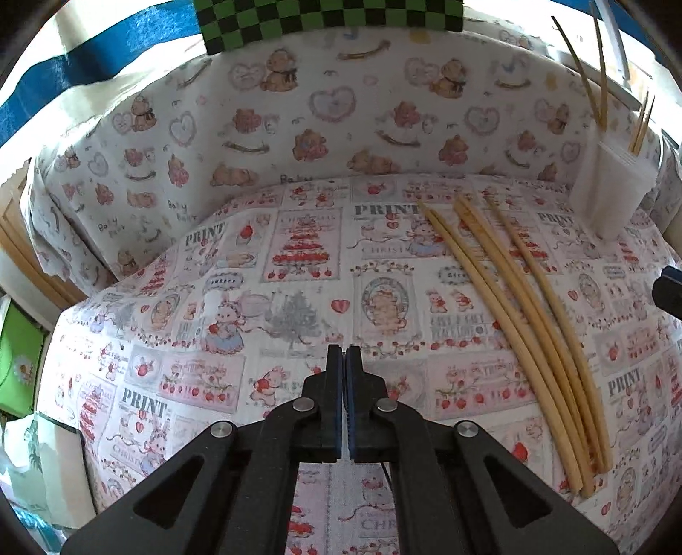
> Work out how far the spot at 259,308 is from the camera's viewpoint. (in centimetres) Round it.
roughly 16 centimetres
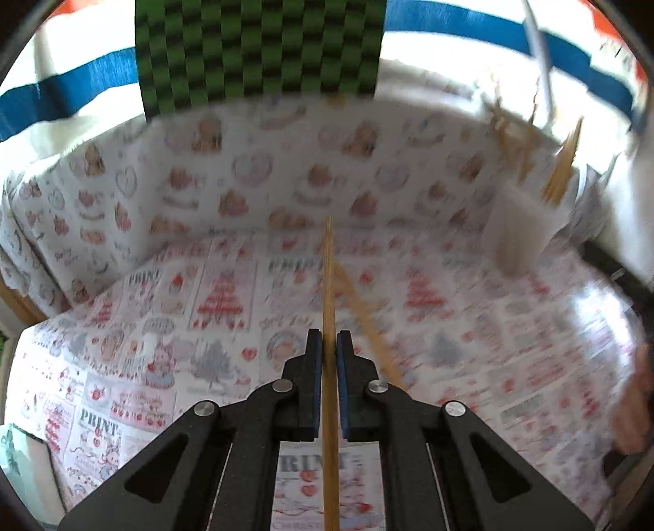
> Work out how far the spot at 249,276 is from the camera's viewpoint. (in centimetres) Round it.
roughly 22 centimetres
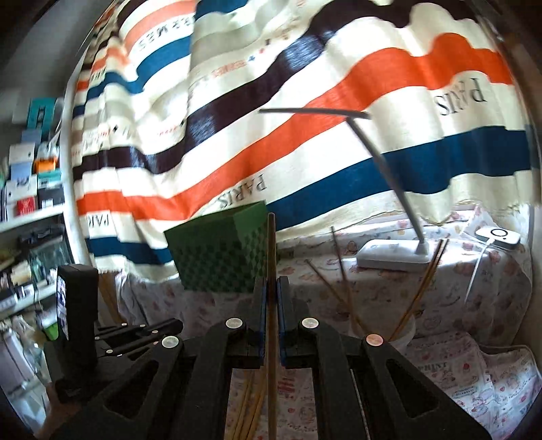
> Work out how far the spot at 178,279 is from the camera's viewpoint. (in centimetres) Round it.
roughly 45 centimetres
